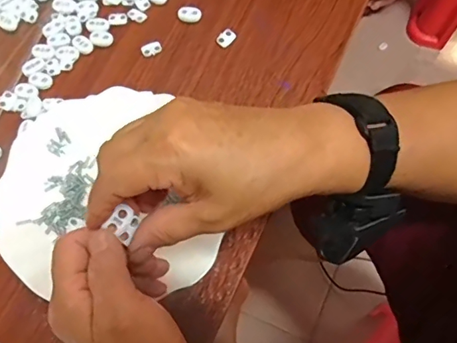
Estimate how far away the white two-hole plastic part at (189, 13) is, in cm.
45.9
